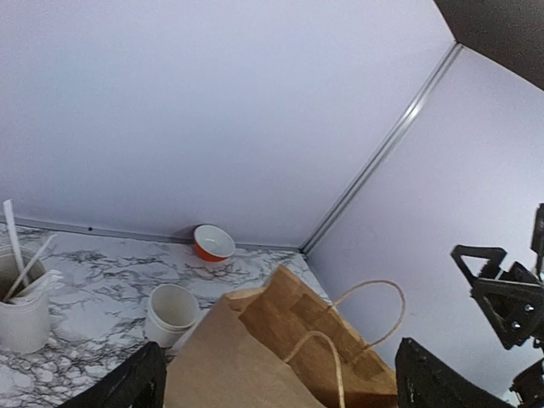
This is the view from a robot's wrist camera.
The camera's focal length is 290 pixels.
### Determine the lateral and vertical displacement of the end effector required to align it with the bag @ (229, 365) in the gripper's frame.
left by 0.052 m / down by 0.179 m

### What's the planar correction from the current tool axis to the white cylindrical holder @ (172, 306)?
left by 0.187 m / down by 0.265 m

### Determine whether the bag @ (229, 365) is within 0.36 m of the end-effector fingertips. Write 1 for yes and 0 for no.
1

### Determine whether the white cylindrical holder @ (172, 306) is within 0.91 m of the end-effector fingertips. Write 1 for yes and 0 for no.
1

